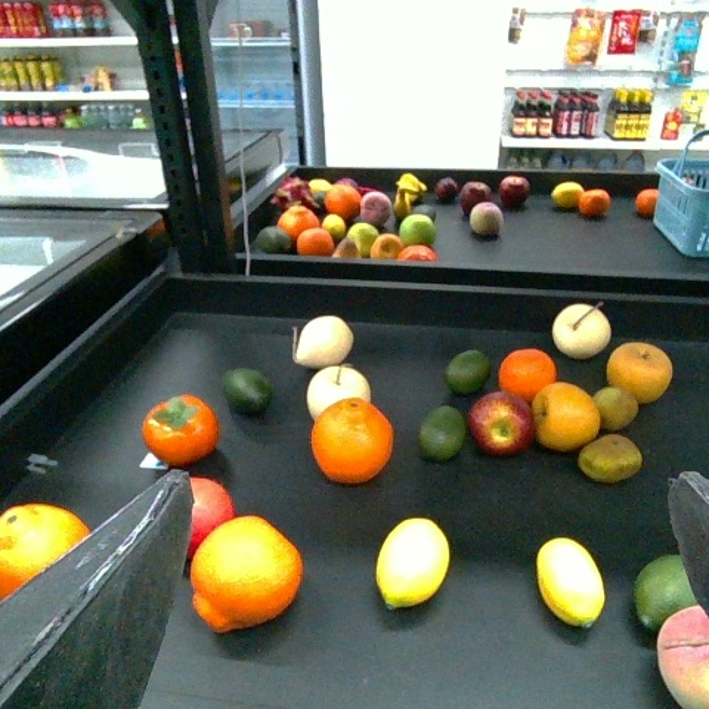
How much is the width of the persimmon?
8.7 cm
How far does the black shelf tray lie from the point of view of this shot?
52.6 cm
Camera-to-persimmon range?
71.0 cm
